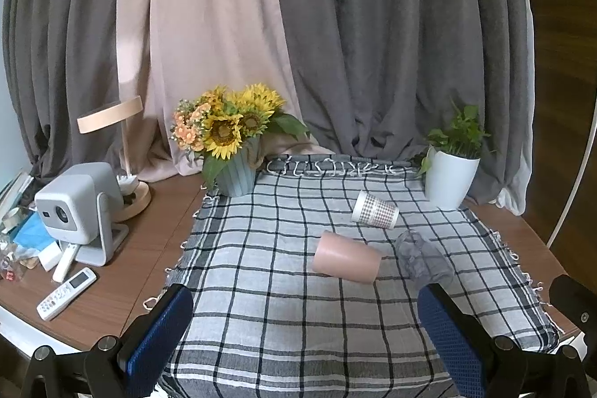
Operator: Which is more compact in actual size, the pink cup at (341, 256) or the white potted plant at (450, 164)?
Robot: the pink cup
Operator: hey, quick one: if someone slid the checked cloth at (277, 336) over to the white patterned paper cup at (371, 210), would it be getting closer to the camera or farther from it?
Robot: farther
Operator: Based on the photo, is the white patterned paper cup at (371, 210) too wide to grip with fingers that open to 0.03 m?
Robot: yes
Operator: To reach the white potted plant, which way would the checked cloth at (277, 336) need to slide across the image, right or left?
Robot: right
